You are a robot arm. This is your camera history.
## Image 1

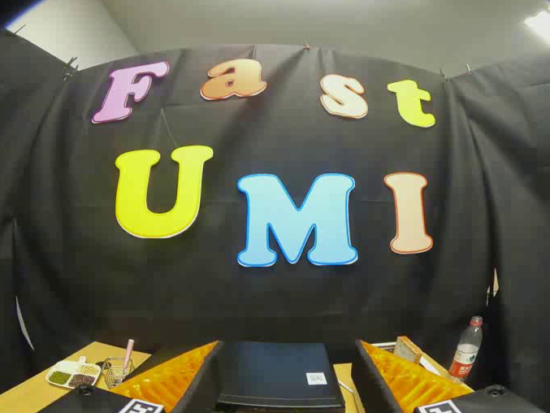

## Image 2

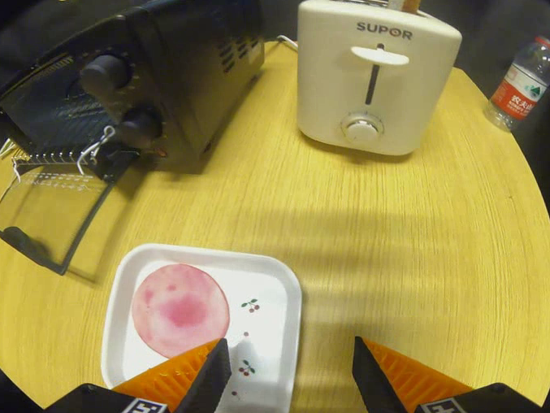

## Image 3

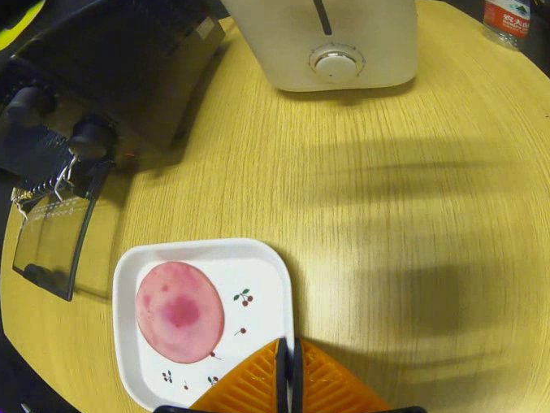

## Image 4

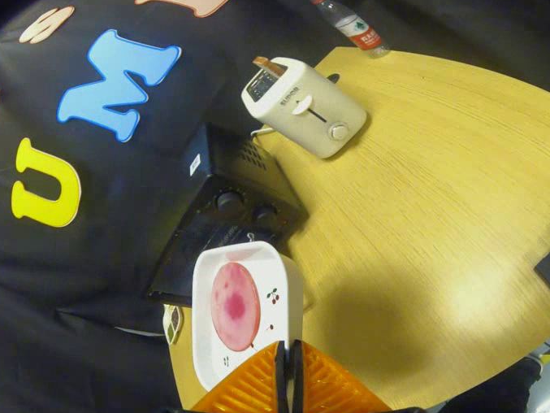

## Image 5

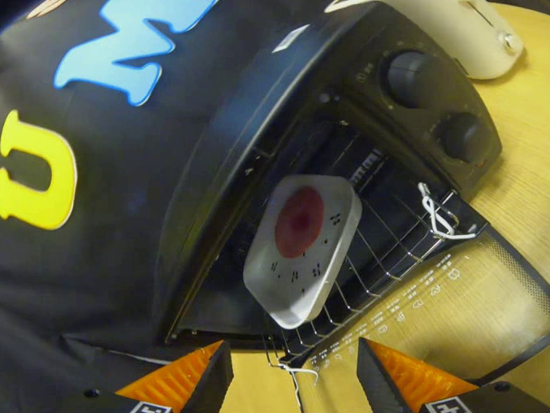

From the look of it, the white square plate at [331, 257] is 8.4 in from the camera.
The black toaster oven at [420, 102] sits 4.4 in from the camera.
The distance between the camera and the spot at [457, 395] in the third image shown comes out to 3.2 in.
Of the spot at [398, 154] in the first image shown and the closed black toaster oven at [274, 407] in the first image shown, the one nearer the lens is the closed black toaster oven at [274, 407] in the first image shown.
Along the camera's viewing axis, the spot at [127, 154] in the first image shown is 29.2 in out.
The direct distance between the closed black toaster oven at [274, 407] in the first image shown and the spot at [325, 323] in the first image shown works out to 19.2 in.
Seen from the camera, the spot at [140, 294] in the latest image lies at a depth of 25.7 in.
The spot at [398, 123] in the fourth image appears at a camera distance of 14.5 in.
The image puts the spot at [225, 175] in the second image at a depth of 9.3 in.
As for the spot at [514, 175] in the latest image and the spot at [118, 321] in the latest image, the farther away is the spot at [118, 321] in the latest image.
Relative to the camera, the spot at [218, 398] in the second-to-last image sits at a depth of 2.9 in.
